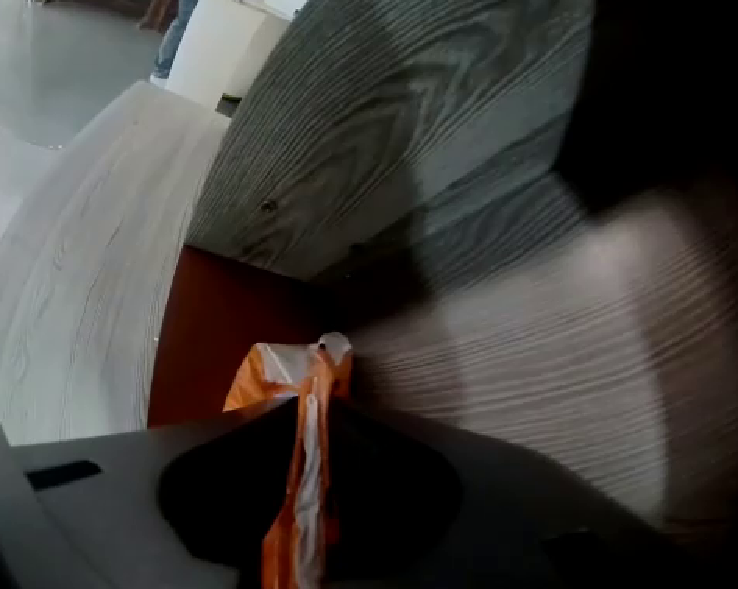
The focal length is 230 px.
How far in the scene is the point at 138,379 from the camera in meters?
0.234

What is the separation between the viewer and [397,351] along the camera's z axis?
15.7 centimetres

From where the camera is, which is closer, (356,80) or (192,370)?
(356,80)

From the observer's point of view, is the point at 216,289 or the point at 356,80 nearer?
the point at 356,80

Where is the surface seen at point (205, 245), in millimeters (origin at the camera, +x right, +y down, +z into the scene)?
(-105, -32, 127)

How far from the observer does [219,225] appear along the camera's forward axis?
114 mm

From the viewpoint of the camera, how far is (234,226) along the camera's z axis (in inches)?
4.67

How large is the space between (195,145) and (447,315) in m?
0.686

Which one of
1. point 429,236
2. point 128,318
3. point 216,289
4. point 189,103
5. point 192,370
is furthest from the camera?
point 189,103

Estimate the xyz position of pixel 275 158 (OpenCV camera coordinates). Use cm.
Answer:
(-3.9, -6.0, 8.7)

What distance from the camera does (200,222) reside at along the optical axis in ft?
0.357

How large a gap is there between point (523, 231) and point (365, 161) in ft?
0.294

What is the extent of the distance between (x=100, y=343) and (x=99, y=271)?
0.392ft

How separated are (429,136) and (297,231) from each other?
0.287 ft

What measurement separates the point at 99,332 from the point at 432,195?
1.461ft

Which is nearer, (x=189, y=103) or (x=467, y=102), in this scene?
(x=467, y=102)

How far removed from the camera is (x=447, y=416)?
0.124m

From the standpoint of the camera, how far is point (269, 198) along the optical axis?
0.350 ft

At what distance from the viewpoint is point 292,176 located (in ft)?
0.323

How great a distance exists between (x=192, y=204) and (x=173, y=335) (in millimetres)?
445

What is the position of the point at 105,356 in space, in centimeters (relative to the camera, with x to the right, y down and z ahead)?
(-37.1, 9.7, 20.3)

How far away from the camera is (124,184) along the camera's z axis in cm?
27.6

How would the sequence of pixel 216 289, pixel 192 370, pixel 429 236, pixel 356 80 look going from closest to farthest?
1. pixel 356 80
2. pixel 192 370
3. pixel 216 289
4. pixel 429 236
